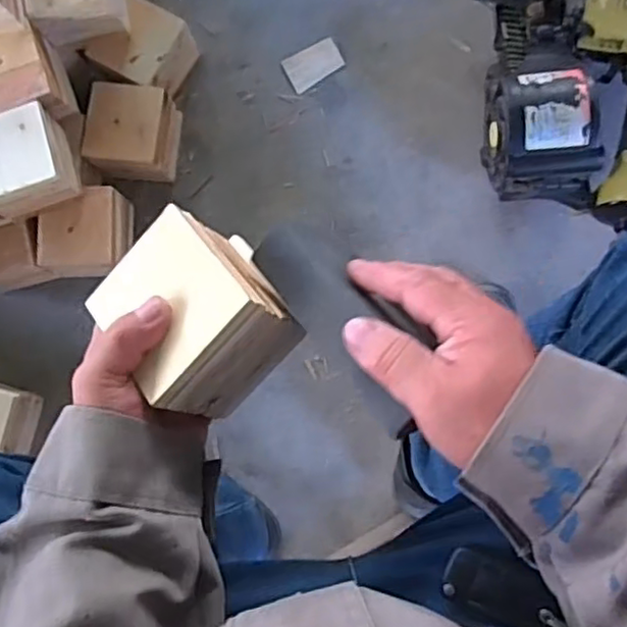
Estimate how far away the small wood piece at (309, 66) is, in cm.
87.4
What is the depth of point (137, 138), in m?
0.809
